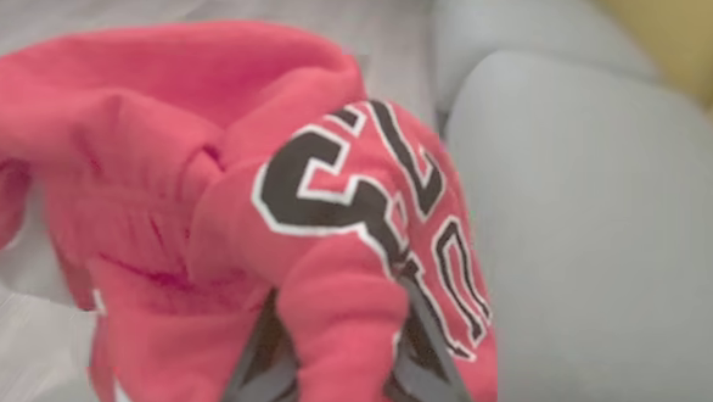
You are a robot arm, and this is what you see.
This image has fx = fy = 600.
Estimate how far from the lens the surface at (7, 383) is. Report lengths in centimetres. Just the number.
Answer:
81.7
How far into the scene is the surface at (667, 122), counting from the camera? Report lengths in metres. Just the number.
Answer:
1.230
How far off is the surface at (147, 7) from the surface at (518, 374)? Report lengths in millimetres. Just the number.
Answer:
2054
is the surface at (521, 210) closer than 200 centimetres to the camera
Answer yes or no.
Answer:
yes
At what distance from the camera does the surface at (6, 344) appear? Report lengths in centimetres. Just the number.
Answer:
87.5
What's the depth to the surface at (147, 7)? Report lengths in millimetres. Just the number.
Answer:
2234
